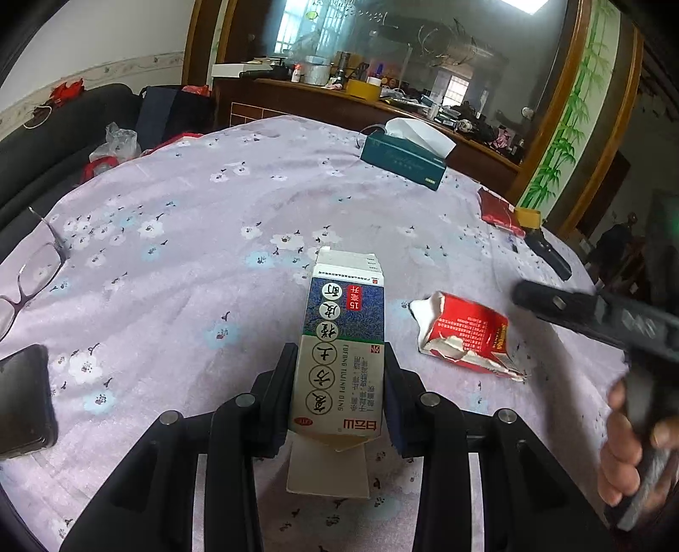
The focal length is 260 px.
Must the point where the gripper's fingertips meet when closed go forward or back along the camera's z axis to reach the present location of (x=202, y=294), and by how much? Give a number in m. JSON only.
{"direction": "forward", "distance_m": 0.034}

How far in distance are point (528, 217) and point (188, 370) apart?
58.1cm

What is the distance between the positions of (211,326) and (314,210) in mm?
167

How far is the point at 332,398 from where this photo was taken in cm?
8.9

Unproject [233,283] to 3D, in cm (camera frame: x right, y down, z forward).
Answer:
(-7.6, 0.0, 17.8)

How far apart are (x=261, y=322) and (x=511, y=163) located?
2.758ft

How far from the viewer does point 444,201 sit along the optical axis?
15.30 inches

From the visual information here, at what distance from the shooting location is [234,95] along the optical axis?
0.790m

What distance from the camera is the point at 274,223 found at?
23.7 cm

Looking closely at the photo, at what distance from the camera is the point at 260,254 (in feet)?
0.670

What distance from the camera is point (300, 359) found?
97 mm

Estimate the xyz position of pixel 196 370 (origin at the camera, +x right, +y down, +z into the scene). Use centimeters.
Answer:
(-8.1, 5.0, 12.8)

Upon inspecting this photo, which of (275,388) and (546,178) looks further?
(546,178)

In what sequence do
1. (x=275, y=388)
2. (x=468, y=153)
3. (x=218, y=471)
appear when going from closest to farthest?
(x=218, y=471), (x=275, y=388), (x=468, y=153)

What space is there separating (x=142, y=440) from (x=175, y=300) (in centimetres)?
12.1

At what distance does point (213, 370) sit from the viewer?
0.132 metres

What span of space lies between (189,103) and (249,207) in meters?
0.913

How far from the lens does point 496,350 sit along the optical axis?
0.543 feet

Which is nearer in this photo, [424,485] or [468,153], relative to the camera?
[424,485]

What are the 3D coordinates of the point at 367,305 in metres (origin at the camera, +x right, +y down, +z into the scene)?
(0.013, 0.010, 0.114)

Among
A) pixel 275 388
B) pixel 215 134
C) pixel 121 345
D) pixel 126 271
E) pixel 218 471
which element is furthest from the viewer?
pixel 215 134

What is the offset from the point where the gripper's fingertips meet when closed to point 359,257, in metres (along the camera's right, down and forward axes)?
(0.012, -0.048, 0.009)

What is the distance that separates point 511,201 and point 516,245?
1.575 feet

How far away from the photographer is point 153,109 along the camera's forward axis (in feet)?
2.094

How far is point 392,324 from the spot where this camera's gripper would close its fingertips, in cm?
7.0

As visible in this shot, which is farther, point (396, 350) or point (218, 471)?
point (396, 350)

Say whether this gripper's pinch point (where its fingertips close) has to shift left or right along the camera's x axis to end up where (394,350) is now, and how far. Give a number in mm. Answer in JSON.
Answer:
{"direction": "right", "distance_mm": 39}
